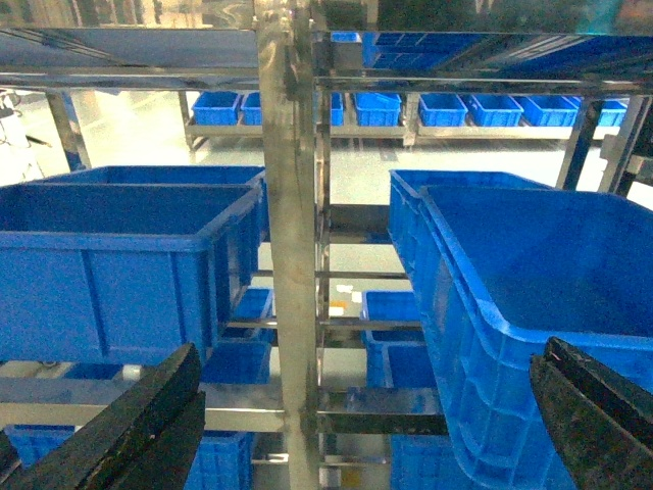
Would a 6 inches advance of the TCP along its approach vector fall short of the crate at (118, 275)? yes
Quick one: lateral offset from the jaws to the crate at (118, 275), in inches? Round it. left: 10
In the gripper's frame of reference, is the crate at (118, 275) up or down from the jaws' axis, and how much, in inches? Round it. down: 7
